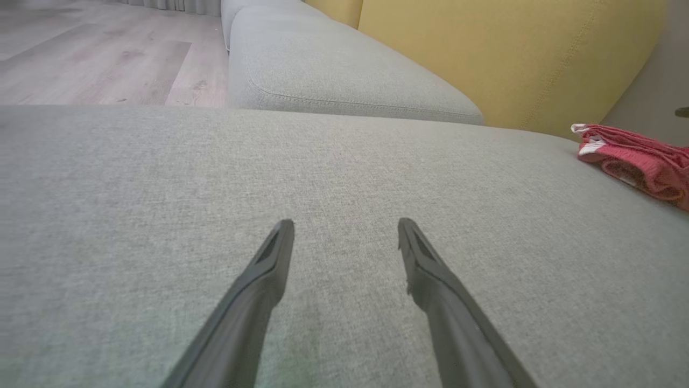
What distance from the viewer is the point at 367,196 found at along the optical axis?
17.1cm

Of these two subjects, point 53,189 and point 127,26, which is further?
point 127,26

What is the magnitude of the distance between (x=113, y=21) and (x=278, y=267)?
2.828 metres

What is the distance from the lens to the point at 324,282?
4.66 inches

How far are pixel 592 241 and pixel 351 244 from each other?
18.8cm

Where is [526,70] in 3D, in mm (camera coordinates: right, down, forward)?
(412, -310, 585)

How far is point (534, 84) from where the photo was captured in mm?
578

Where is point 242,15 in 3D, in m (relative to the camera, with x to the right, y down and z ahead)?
(-0.402, -0.747, 1.003)

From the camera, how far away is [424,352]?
10.4cm

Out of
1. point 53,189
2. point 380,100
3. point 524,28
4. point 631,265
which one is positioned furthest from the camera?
point 524,28

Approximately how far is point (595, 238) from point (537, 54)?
1.851 ft

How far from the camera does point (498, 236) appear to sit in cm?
16.7

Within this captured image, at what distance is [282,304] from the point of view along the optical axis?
107 mm

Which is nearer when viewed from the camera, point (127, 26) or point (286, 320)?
point (286, 320)

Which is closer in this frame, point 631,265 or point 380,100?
point 631,265

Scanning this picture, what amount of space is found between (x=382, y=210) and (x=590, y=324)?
125 millimetres

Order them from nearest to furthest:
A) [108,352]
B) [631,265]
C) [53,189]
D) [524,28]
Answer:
[108,352]
[53,189]
[631,265]
[524,28]

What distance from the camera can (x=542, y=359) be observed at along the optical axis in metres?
0.113

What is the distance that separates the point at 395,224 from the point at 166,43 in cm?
217.2

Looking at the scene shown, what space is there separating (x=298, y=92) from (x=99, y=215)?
382 mm

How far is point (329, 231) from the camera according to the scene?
14.2cm

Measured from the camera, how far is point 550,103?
58.1cm

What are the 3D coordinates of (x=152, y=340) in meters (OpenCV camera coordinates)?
(-0.067, 0.047, 0.088)
